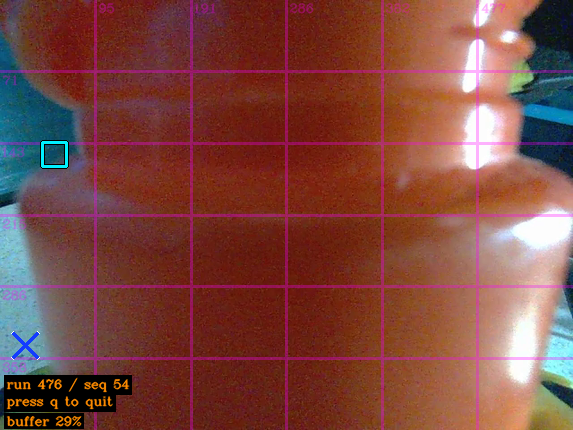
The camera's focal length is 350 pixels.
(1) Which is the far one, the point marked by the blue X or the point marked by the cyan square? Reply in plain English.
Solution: The point marked by the cyan square is further away.
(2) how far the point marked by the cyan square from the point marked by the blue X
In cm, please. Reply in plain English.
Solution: It comes to 33.9 cm.
